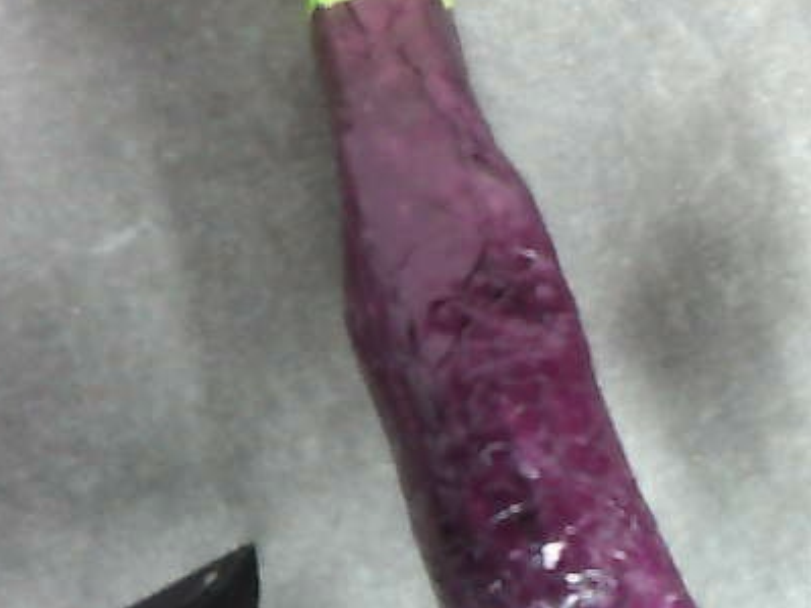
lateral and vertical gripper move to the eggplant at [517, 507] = 0.1 inches left, then 0.5 inches up
